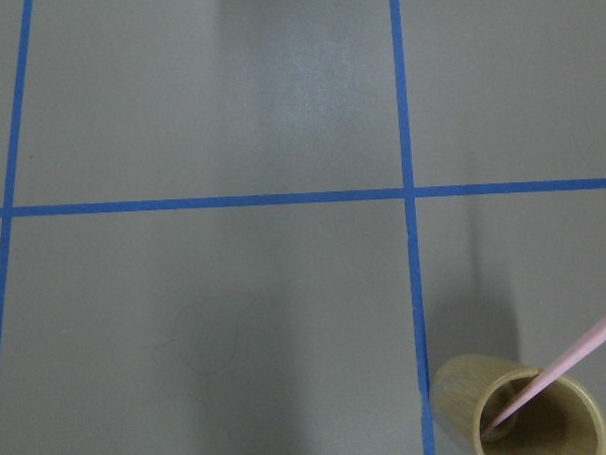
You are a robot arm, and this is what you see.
What is the depth value of the point at (404, 164)? (in cm)
45.1 centimetres.

how far away is the point at (26, 399) from the camera in this shot
(in cm)
43.0 centimetres.

whether the point at (272, 392) is farther from the viewer than the point at (11, 59)
(Y/N)
N.

For this image, determine the depth of the point at (383, 137). (in cm)
45.7 centimetres.

Distance of the point at (77, 313) from the lens? (in cm)
44.2 centimetres.

